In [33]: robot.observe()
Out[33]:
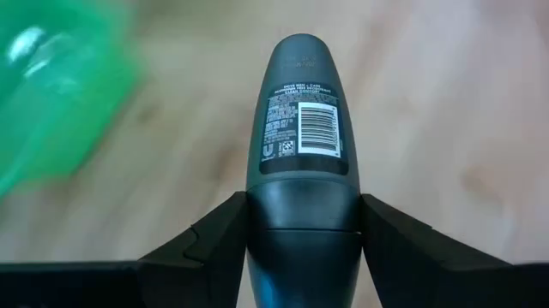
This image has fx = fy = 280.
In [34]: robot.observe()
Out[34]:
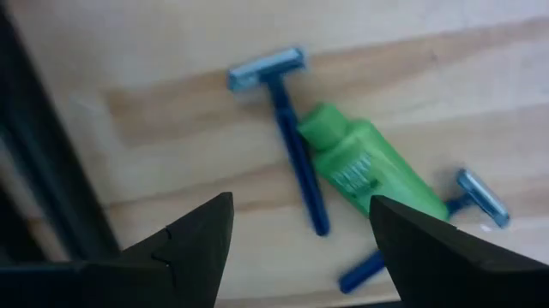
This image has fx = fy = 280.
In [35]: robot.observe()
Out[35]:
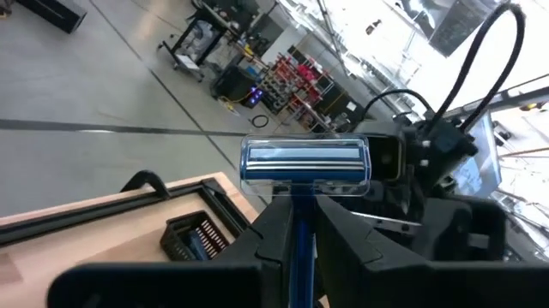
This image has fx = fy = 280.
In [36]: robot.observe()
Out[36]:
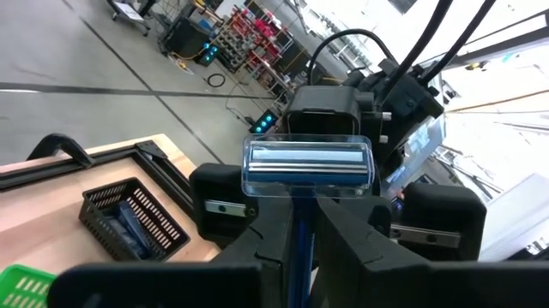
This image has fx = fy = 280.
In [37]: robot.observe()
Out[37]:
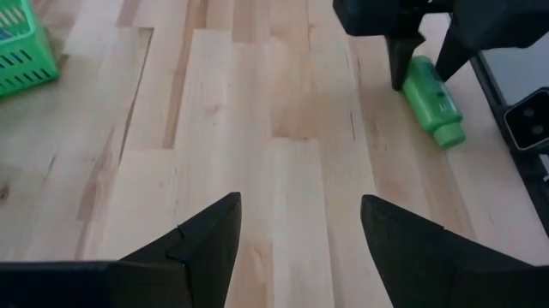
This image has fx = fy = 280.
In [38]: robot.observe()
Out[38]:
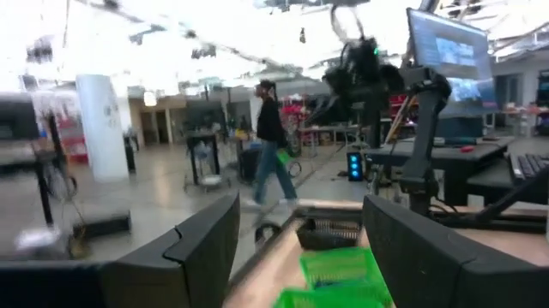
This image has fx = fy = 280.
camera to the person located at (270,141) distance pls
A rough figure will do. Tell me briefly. Depth: 292 centimeters.
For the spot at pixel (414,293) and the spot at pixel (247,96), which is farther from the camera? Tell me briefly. It's the spot at pixel (247,96).
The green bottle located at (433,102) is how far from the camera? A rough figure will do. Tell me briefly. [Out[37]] That's 26 centimeters.
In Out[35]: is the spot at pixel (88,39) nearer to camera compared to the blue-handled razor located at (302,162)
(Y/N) N
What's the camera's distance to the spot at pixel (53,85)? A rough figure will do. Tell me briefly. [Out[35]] Close to 193 centimeters.
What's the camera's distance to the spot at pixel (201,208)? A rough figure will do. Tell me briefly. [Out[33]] About 19 centimeters from the camera.
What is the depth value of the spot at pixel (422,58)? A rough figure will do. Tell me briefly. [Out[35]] It's roughly 378 centimeters from the lens.
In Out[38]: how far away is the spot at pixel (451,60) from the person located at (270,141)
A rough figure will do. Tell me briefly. About 203 centimeters.
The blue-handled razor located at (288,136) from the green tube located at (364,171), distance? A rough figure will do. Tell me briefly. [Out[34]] I'd say 5 centimeters.
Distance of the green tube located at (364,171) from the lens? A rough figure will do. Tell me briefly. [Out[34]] The green tube located at (364,171) sits about 15 centimeters away.
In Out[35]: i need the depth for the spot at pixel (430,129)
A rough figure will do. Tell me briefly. 28 centimeters from the camera.
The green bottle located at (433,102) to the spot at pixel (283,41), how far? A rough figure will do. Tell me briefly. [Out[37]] Roughly 17 centimeters.
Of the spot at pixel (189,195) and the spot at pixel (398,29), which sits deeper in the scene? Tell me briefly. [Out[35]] The spot at pixel (398,29) is further away.
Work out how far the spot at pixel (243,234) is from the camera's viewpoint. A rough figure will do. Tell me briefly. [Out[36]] Roughly 7 centimeters.
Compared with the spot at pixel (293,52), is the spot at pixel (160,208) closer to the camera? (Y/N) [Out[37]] Y
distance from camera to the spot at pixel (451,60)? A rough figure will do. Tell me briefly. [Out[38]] It's 103 centimeters away.
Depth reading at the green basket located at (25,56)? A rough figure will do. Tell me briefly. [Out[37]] Its depth is about 23 centimeters.
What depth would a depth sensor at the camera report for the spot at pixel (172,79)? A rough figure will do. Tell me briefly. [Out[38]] Approximately 498 centimeters.
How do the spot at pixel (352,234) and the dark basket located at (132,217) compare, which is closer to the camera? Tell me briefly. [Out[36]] Going with the spot at pixel (352,234).
